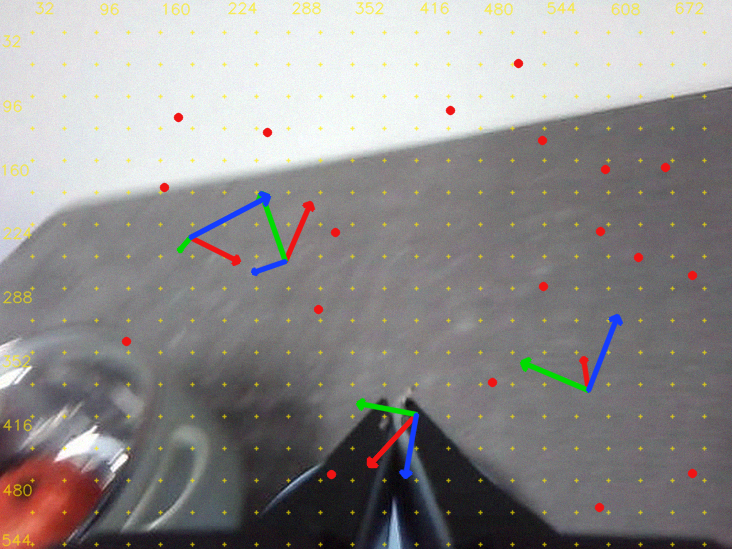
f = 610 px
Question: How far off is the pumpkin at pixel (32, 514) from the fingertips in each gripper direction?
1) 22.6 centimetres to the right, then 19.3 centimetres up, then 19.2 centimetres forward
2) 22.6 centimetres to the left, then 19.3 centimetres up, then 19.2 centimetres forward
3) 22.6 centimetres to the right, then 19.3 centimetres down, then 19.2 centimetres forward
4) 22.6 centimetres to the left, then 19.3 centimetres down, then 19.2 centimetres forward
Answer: 4

